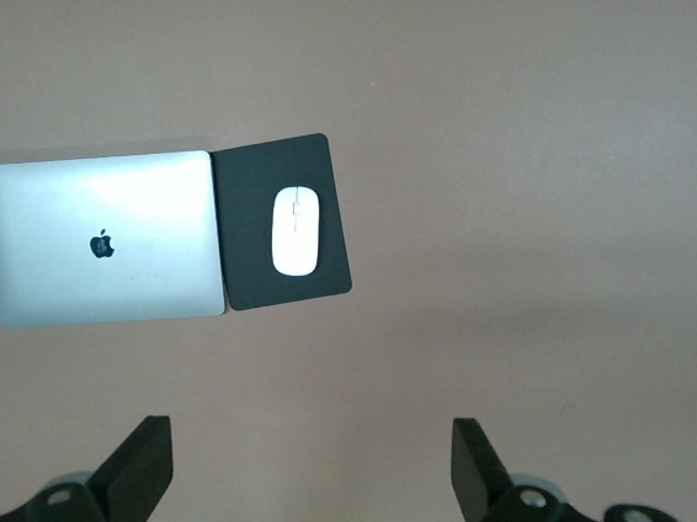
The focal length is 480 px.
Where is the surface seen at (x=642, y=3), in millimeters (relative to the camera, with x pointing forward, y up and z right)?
(596, 321, 365)

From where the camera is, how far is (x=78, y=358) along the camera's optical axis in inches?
24.84

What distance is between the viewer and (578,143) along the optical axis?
2.016 feet

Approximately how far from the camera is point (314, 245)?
60.8cm

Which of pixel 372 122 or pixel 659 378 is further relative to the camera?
pixel 659 378

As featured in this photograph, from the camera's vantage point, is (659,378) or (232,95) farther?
(659,378)

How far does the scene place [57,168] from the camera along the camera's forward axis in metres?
0.590

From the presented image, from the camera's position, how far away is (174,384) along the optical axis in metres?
0.639

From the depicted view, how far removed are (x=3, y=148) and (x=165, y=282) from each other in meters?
0.266

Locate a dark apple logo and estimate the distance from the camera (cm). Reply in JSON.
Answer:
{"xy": [101, 245], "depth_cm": 60.4}

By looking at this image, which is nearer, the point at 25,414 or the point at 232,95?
the point at 232,95

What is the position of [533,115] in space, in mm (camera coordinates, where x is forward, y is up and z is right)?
(609, 186, 235)

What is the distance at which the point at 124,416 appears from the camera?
25.30 inches

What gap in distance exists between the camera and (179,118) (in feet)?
1.959

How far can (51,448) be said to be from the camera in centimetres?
64.5

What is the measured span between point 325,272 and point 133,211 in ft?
0.840

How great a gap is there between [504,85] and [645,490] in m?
0.596

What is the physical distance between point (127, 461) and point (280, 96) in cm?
54.3
